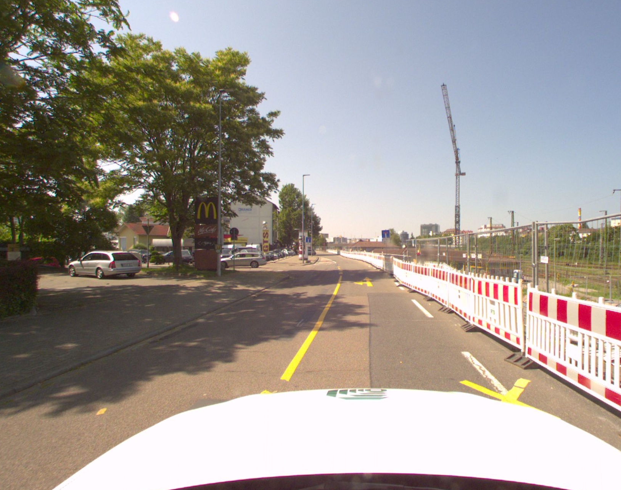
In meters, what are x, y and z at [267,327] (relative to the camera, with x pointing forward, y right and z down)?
(7.81, -0.85, 1.69)

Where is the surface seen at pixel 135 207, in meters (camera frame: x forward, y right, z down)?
(21.38, -9.36, -2.02)

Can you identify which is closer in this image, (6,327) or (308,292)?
(6,327)

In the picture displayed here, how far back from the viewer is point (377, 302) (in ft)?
35.6

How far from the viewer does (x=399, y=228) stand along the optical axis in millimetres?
27289

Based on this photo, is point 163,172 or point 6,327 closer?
point 6,327

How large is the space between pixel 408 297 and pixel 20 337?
934 cm

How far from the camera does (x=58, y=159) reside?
10.1m

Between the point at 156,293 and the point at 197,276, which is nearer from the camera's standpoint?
the point at 156,293

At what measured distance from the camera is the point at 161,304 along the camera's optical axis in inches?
441

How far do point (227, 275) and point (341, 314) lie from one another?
13.9m

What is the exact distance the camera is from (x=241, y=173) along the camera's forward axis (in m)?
23.3

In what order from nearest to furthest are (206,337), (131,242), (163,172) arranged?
(206,337)
(163,172)
(131,242)

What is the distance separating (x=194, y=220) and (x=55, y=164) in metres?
12.4

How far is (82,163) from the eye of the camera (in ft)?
37.2

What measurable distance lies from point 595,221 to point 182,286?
1473cm

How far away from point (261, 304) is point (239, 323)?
118 inches

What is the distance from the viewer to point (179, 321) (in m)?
8.69

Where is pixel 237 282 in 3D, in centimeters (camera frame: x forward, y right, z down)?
(1795, -335, 176)

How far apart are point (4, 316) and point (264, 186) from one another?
18.6 meters

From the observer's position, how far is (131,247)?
73.2 m

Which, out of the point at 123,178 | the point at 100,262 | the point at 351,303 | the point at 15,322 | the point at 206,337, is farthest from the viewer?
the point at 123,178

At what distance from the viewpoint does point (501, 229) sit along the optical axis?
6670 mm
